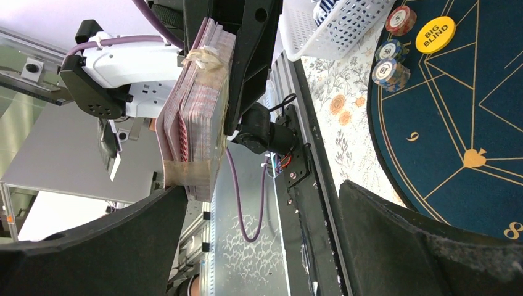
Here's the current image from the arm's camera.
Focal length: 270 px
The approach depth from the fingertips to the white basket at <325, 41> is about 0.37 meters.
The remaining forward travel before the fingers are even with the floral cloth at <337, 77> is 0.37 meters.
The side of the gripper that the floral cloth at <337, 77> is on is the right.
In the pointing direction, the distance still to close between the jaws and the yellow button is 0.27 meters.
